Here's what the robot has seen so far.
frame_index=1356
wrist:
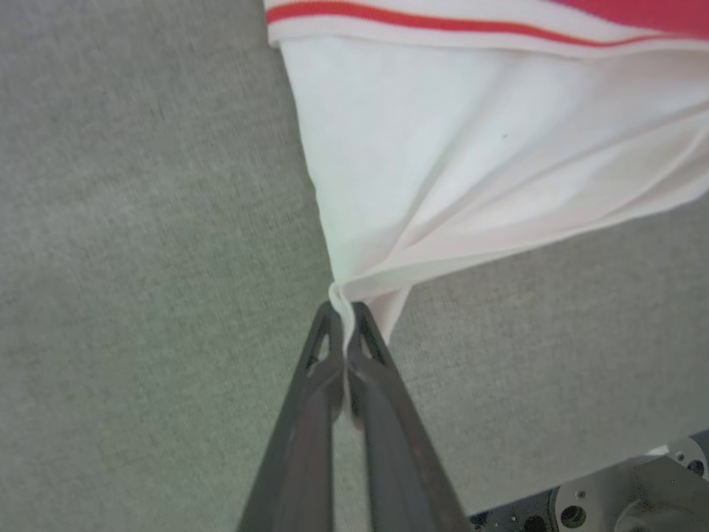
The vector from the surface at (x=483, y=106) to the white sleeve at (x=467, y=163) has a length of two centimetres.
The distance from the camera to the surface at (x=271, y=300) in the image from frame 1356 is twelve centimetres.
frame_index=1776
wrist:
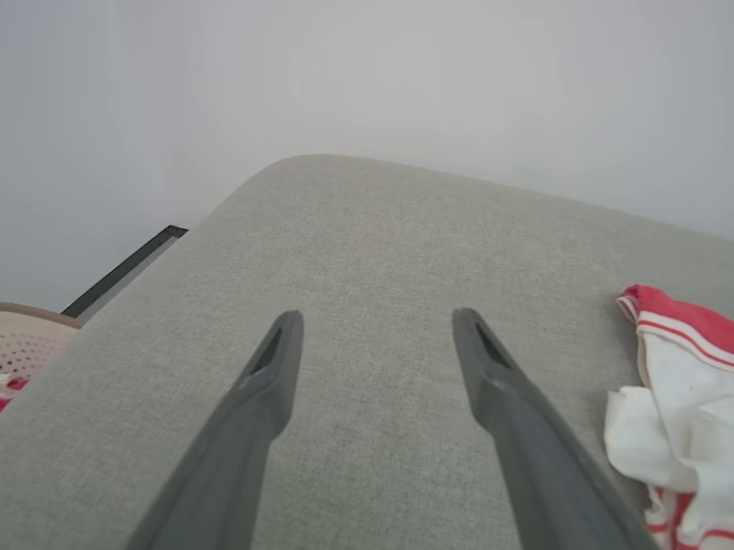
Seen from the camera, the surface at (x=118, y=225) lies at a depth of seventy-seven centimetres.
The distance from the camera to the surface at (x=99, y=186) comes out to seventy centimetres.
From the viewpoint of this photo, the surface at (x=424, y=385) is twenty-two centimetres away.
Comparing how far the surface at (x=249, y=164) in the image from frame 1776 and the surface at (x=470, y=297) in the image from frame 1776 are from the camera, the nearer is the surface at (x=470, y=297) in the image from frame 1776.
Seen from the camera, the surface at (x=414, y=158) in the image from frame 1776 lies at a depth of sixty-two centimetres.
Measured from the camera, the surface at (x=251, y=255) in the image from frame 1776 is thirty-one centimetres away.
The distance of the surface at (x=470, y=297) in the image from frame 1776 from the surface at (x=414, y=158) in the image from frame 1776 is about forty-one centimetres.
